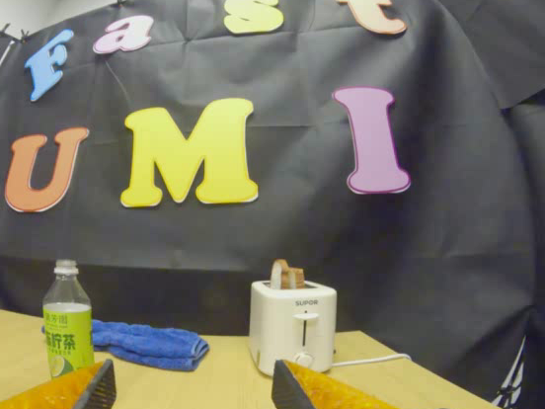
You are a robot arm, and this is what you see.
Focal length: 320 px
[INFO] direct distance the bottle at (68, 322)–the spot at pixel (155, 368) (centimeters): 24.7
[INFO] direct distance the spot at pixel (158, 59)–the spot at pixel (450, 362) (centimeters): 125.1
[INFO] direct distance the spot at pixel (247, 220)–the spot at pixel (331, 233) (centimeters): 19.0
